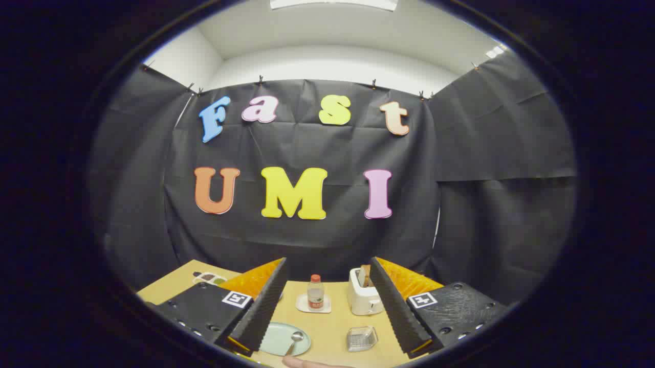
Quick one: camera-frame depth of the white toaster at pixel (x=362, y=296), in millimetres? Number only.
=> 406
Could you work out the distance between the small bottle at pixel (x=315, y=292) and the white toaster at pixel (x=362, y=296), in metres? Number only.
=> 0.15
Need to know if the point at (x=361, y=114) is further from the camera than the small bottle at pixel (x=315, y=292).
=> yes
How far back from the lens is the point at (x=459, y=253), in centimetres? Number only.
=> 60
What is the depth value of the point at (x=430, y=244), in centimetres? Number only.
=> 82
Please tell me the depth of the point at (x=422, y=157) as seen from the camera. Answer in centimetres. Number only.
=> 86
